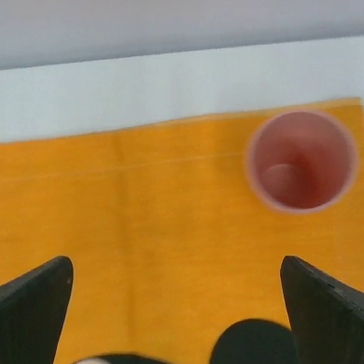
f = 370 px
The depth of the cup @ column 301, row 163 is 0.408 m.
